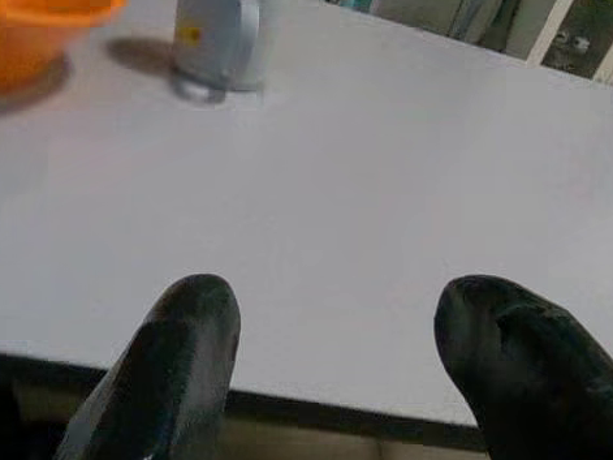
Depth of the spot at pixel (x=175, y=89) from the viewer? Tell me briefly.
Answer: Depth: 36.7 cm.
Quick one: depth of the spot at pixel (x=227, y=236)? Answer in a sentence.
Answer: That's 24.6 cm.
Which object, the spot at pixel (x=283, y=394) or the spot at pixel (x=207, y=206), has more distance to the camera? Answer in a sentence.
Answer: It would be the spot at pixel (x=207, y=206).
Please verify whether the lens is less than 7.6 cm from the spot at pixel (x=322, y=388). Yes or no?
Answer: no
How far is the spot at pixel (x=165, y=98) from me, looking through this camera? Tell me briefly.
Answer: Estimated at 35.2 cm.
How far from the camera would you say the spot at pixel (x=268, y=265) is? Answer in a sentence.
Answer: The camera is 23.7 cm from the spot at pixel (x=268, y=265).
